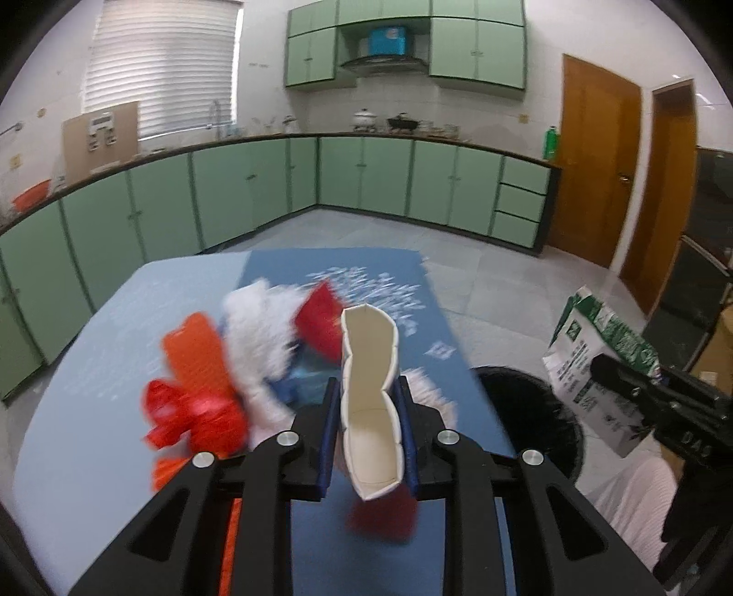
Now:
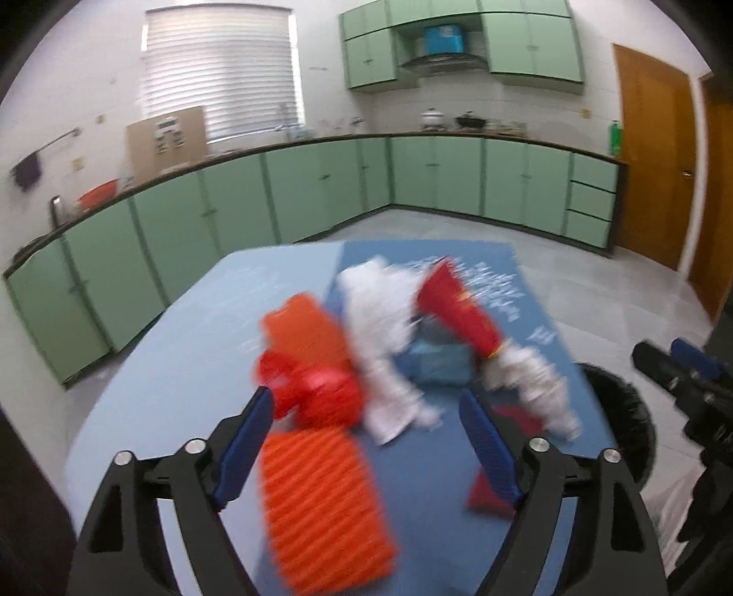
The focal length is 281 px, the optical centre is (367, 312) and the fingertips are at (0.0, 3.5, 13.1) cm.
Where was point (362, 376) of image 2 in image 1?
[245, 401]
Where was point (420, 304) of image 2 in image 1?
[297, 328]
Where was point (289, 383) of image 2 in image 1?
[177, 410]
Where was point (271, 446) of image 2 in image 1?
[164, 470]
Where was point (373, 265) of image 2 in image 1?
[256, 288]
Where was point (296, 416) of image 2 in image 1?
[188, 440]
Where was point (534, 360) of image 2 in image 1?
[419, 384]
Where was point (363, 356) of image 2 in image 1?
[243, 382]
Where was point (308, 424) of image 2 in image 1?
[196, 450]
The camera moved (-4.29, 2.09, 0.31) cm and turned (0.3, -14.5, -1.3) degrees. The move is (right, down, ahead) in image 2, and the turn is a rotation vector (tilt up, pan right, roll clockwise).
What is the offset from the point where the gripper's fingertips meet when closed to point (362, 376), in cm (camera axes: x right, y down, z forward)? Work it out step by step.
In image 1: (245, 401)
Lens distortion: too large to triangulate
Depth by eye: about 21.4 cm
Right of the camera = (x - centre x) * depth / focal length = (362 - 367) * 21.4 / 281 = -0.4 cm
Down from the camera = (y - centre y) * depth / focal length = (376 - 312) * 21.4 / 281 = 4.9 cm
Offset = (right, down, depth) - fingertips = (-0.4, 4.9, 21.4) - (0.0, 3.5, 13.1) = (-0.4, 1.4, 8.3) cm
Would closing now pinch that exact spot? no
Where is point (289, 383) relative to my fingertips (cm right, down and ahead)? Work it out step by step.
In image 1: (177, 410)
Lens distortion: too large to triangulate
Depth by eye: about 19.5 cm
Right of the camera: about -5.6 cm
Down from the camera: about 5.2 cm
Offset = (right, down, depth) - fingertips = (-5.6, 5.2, 19.5) - (0.0, 3.5, 13.1) = (-5.6, 1.7, 6.4) cm
Would closing now pinch that exact spot? no
